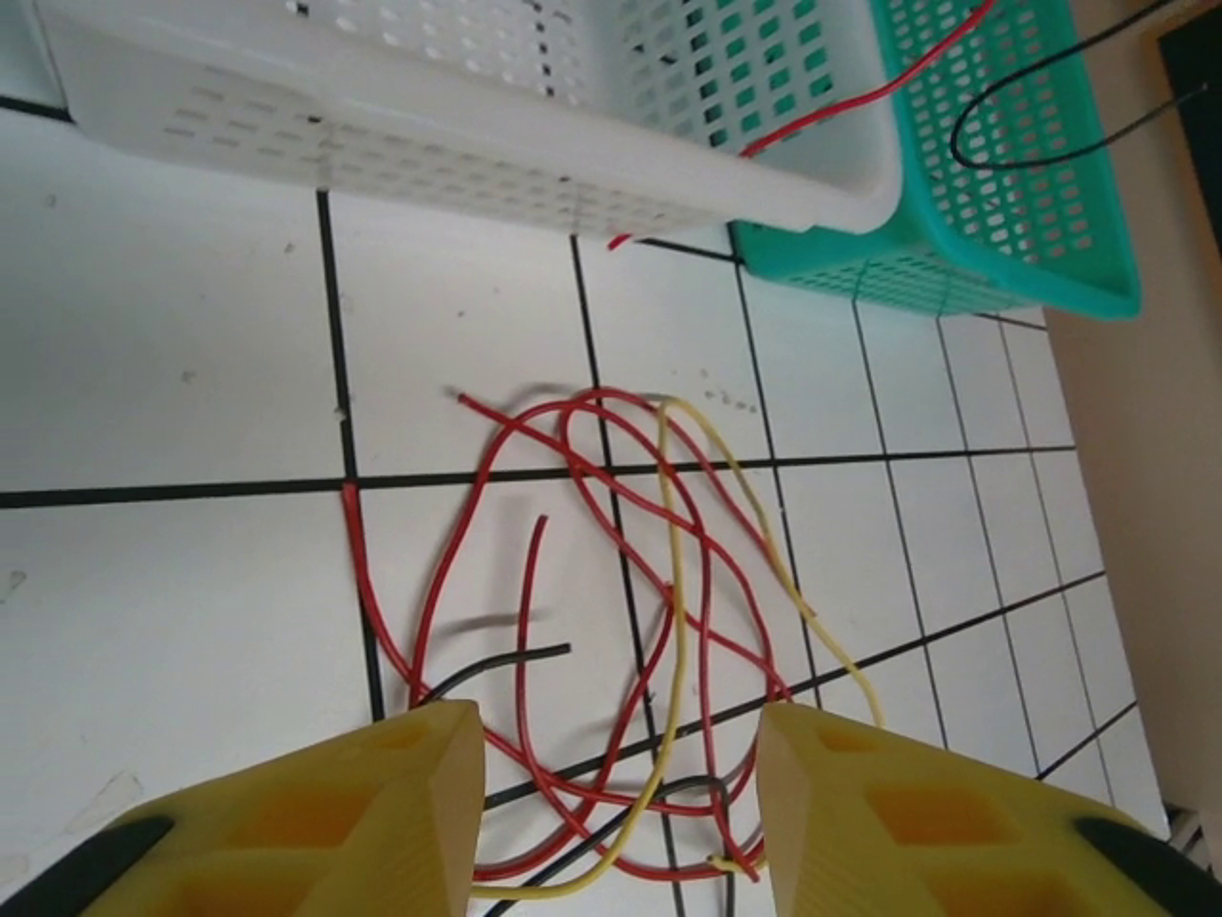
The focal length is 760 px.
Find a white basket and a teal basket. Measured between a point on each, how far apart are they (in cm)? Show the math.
White basket: pixel (575, 115), depth ~ 16.2 cm
Teal basket: pixel (1033, 237), depth ~ 45.3 cm
Difference in the image plane ~ 27.2 cm
Depth difference = 45.3 - 16.2 = 29.1 cm
Straight-line distance = sqrt(difference in the image plane**2 + depth difference**2) = sqrt(27.2**2 + 29.1**2) = 39.8 cm
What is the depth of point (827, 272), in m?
0.341
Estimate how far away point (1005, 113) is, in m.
0.464
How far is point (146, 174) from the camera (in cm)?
20.3
